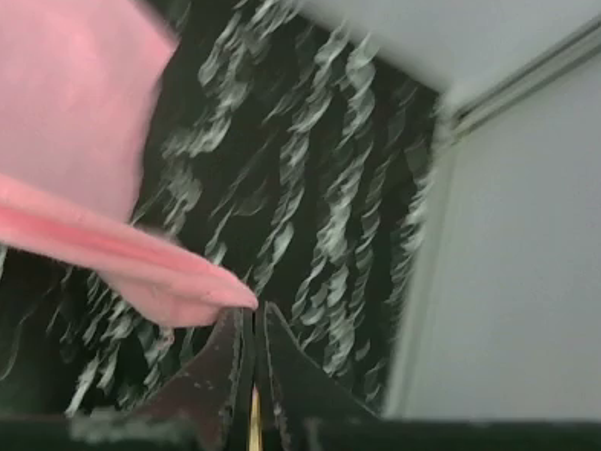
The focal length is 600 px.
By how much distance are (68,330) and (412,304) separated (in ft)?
1.143

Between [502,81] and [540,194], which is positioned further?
[502,81]

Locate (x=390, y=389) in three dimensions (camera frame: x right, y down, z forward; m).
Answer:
(0.089, 0.163, 0.602)

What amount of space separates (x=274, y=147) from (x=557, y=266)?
11.49 inches

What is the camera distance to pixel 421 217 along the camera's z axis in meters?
0.682

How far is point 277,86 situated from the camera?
25.54 inches

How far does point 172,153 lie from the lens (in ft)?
1.879

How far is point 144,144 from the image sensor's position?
1.848 feet

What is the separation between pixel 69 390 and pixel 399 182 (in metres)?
0.408

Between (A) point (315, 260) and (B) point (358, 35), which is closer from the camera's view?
(A) point (315, 260)

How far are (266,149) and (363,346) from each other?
22.3cm

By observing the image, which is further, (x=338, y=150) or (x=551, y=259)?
(x=338, y=150)

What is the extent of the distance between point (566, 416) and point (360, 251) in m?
0.248

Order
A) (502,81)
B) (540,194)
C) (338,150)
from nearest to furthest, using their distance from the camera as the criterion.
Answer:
(540,194), (338,150), (502,81)

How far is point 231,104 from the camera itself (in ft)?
2.025

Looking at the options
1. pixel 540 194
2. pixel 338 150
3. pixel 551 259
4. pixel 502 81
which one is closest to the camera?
pixel 551 259

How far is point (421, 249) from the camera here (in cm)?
66.9

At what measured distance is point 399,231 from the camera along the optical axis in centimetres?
66.3

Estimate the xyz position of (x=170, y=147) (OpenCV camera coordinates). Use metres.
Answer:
(-0.126, -0.075, 0.574)

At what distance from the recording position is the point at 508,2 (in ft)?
2.035

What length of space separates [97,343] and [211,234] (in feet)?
0.476

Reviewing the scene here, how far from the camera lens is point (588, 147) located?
0.571 metres

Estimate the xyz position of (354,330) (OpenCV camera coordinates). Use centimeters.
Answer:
(5.3, 10.6, 60.3)
